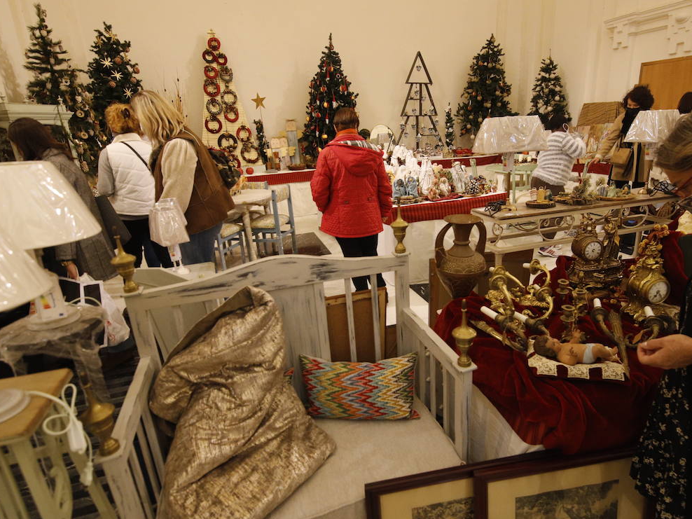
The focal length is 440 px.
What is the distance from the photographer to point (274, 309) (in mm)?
1610

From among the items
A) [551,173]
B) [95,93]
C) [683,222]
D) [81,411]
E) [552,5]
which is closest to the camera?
[683,222]

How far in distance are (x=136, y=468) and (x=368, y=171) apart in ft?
7.16

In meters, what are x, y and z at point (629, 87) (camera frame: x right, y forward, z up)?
(4.36, 6.41, 2.63)

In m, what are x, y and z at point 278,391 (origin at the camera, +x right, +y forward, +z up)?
(-0.24, 1.63, -0.48)

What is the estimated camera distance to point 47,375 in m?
1.18

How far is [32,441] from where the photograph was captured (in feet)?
6.54

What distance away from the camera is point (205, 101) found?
23.0 ft

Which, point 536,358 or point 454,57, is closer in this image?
point 536,358

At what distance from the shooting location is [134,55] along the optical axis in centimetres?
685

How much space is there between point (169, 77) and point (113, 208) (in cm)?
481

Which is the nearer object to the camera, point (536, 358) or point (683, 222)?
point (536, 358)

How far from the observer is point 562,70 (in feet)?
24.8

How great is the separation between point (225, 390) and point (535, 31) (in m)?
8.78

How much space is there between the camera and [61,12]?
6.46m

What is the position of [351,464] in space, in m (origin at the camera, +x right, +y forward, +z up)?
(0.03, 1.54, -0.72)

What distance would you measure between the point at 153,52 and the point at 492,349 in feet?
23.2

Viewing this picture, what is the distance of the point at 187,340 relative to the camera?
1563 mm

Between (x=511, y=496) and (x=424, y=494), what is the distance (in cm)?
29

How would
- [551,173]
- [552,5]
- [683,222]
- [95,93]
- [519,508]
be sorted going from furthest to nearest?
[552,5] > [95,93] > [551,173] > [683,222] > [519,508]

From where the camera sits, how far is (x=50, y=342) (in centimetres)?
135

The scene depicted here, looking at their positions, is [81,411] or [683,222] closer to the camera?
[683,222]

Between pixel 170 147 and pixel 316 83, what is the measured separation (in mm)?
4661
